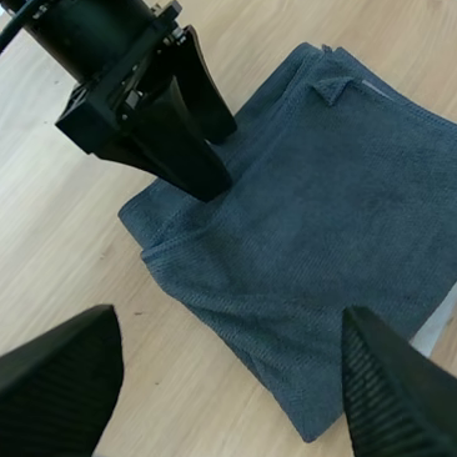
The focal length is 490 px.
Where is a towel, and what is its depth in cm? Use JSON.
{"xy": [363, 200], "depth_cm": 31.5}
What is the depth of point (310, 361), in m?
0.266
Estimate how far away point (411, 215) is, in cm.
30.9
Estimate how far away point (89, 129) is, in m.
0.206
